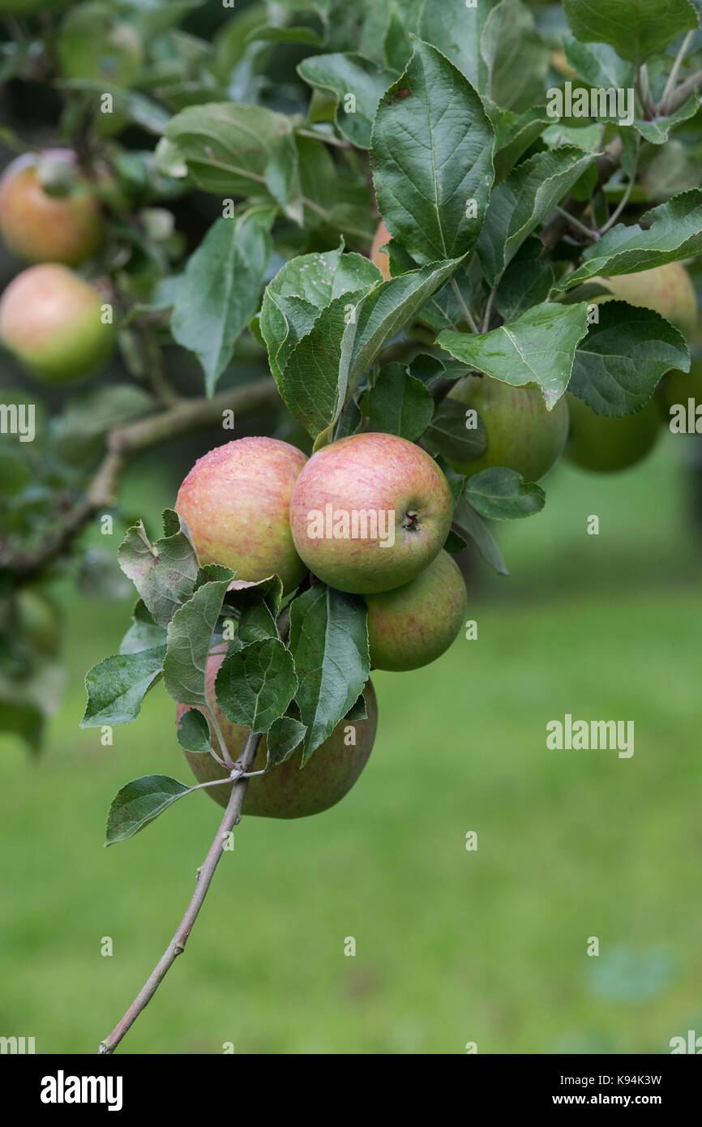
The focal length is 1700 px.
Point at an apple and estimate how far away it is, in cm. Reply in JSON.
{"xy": [288, 776], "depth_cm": 71.9}
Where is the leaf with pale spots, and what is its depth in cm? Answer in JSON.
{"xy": [328, 658], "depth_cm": 68.5}
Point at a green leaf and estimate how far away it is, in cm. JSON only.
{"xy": [432, 159], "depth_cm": 71.6}
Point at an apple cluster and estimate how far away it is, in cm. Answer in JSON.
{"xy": [341, 554], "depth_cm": 66.6}
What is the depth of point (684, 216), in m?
0.692
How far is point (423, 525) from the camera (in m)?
0.684
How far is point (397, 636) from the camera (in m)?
0.701
